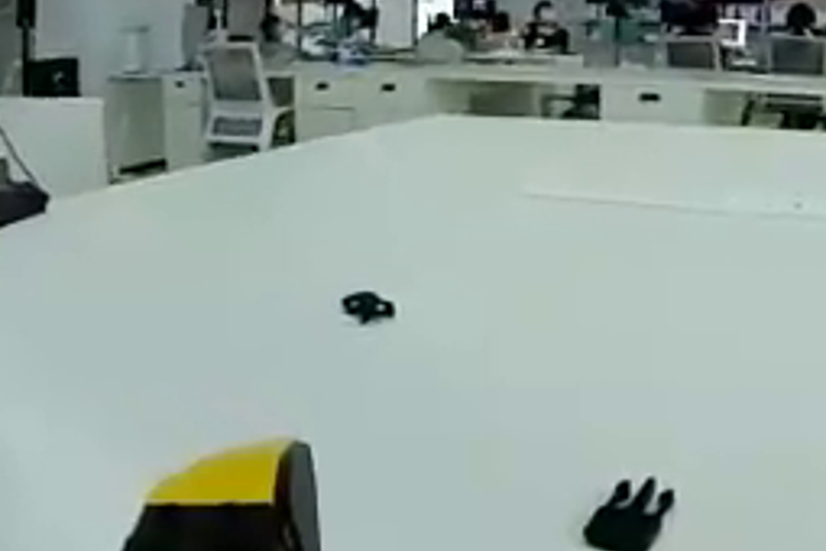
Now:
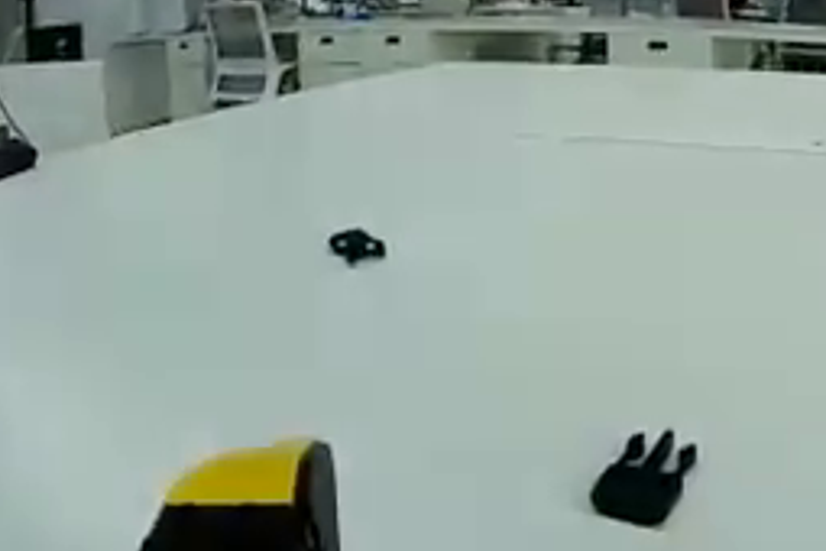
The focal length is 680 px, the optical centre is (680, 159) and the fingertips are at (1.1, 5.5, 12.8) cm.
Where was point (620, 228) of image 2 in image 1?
[611, 290]
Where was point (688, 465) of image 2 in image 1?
[667, 506]
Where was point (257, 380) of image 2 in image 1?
[263, 419]
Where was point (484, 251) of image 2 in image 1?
[484, 312]
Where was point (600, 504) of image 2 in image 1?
[592, 538]
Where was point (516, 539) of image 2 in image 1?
out of view
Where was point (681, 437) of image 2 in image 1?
[661, 483]
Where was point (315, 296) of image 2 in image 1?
[324, 350]
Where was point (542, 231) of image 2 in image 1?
[538, 293]
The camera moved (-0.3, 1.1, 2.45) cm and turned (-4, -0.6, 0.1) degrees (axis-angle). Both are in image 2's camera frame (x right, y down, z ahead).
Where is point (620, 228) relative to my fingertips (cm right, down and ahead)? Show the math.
Match in image 1: (611, 290)
Lens distortion: too large to triangulate
Estimated depth: about 36.3 cm
Right of the camera = (x - centre x) * depth / focal length = (620 - 680) * 36.3 / 680 = -3.2 cm
Down from the camera = (y - centre y) * depth / focal length = (228 - 159) * 36.3 / 680 = 3.7 cm
From the fingertips = (right, down, depth) - fingertips = (-3.2, 3.7, 36.3) - (1.1, 5.5, 12.8) = (-4.3, -1.8, 23.5) cm
Between the fingers? no
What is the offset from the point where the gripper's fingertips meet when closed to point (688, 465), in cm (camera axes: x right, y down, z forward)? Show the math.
Match in image 1: (667, 506)
Lens distortion: too large to triangulate
Estimated depth: about 16.7 cm
Right of the camera: about 0.2 cm
Down from the camera: about 8.1 cm
From the fingertips = (right, down, depth) - fingertips = (0.2, 8.1, 16.7) - (1.1, 5.5, 12.8) = (-0.9, 2.6, 3.9) cm
Between the fingers? no
